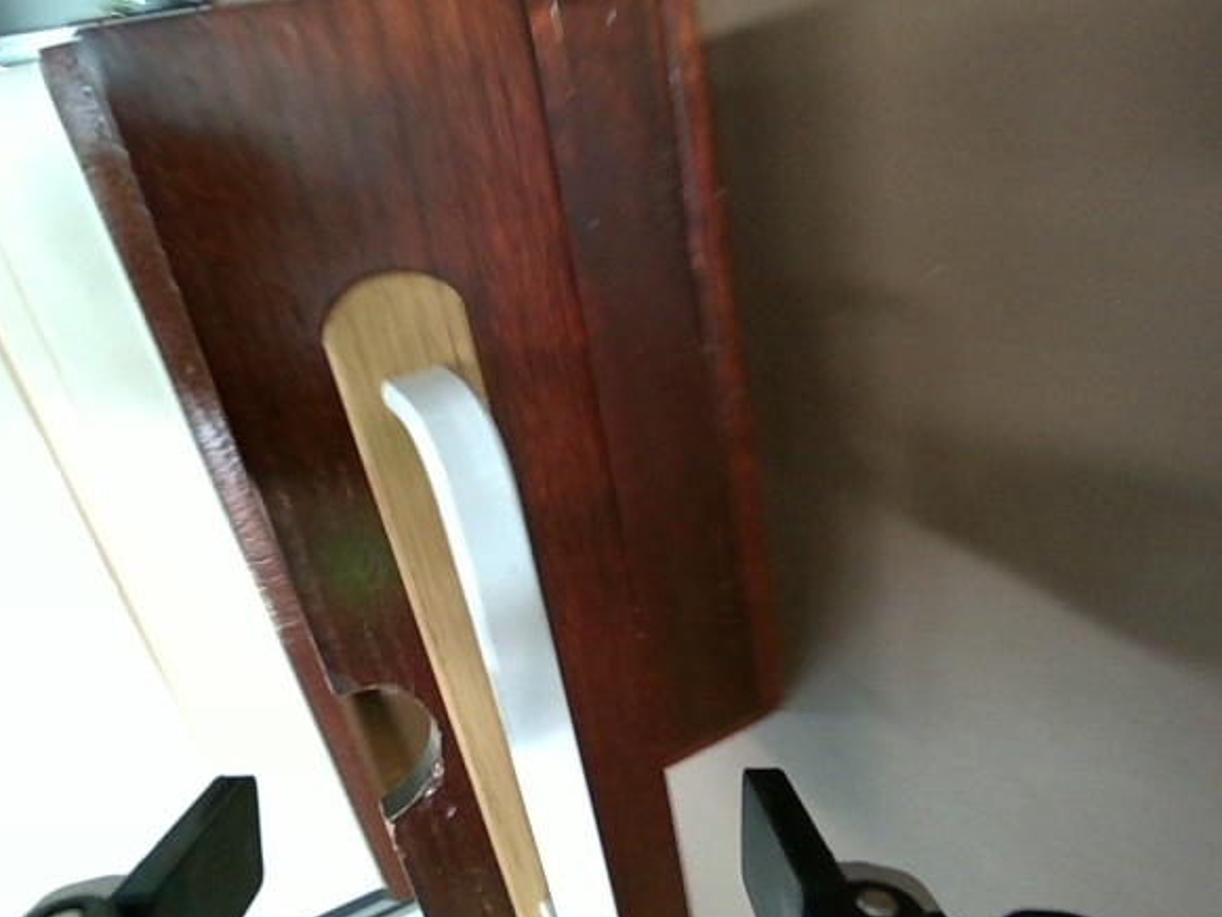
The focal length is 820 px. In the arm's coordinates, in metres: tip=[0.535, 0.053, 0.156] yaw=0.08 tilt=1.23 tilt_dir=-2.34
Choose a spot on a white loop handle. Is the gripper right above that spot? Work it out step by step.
White loop handle: at (503, 648)
Where the gripper would land: (1062, 481)
Offset right in the picture ≈ -0.013 m
Offset up in the picture ≈ 0.011 m, after correcting for the viewing angle (in raw pixels, the point is below the landing spot)
Picture right, in the arm's axes = (cos(yaw), sin(yaw)) = (cos(0.08), sin(0.08)) = (0.997, 0.080)
Picture up, in the arm's axes = (-sin(yaw), cos(yaw)) = (-0.080, 0.997)
Move = offset right × picture right + offset up × picture up = -0.013 × (0.997, 0.080) + 0.011 × (-0.080, 0.997) = (-0.014, 0.010) m
Goal = tip + move = (0.535, 0.053) + (-0.014, 0.010) = (0.521, 0.063) m
Length of the move = √((-0.014)² + 0.010²) = 0.017 m
Lined up (within 0.02 m)? 0.017 < 0.02, so yes
